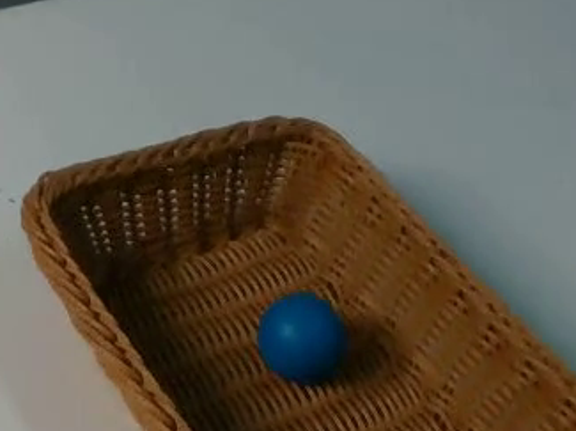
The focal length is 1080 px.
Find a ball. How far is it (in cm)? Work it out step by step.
Location: (298, 337)
Opposite edges: (303, 291), (303, 385)
Size in the image = 385 - 291 = 94 px
Real size ~ 4.6 cm
Depth = focal length * real size / size in the image = 1080 * 4.6 / 94 = 52.9 cm
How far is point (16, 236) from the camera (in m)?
0.60
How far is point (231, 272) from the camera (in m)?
0.60
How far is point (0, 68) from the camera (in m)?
0.70
